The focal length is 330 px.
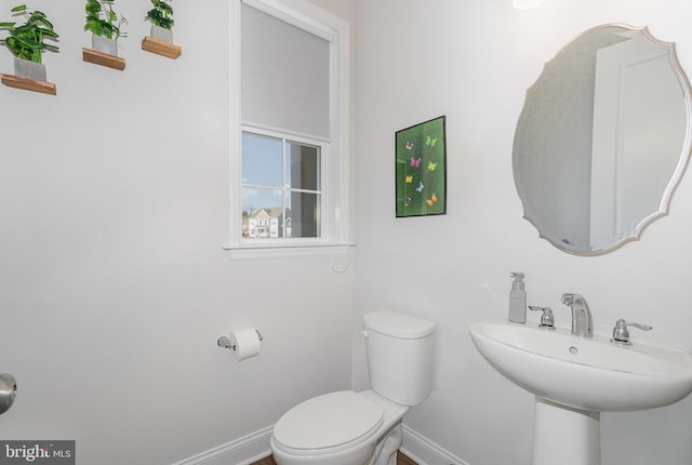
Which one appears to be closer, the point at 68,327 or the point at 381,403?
the point at 68,327

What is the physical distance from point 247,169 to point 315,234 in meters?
0.58

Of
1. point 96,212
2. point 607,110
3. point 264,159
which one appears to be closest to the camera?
point 607,110

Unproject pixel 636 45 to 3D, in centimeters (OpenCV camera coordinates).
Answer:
(93, -60, 106)

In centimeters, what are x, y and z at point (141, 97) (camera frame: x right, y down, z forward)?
(-88, -58, 142)

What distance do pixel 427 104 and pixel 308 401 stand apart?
156cm

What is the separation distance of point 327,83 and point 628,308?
6.17 feet

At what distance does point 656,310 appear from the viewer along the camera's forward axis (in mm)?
1022

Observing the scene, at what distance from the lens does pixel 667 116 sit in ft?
3.30

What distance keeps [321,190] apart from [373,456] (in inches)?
57.8

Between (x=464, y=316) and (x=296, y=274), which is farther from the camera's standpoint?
(x=296, y=274)

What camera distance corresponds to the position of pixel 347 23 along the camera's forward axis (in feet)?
6.89

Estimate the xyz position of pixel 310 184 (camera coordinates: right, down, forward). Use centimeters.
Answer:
(-23, -31, 212)

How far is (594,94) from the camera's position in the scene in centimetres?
116

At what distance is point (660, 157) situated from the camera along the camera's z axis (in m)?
1.02

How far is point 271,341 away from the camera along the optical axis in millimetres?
1812

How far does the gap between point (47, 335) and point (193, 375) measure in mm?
593

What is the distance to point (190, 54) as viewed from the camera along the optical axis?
60.7 inches

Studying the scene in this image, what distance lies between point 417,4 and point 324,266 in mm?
1536

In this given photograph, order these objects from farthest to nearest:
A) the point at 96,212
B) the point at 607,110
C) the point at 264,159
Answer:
the point at 264,159
the point at 96,212
the point at 607,110

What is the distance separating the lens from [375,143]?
6.61ft

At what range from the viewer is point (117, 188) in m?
1.37

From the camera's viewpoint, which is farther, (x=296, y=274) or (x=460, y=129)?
(x=296, y=274)
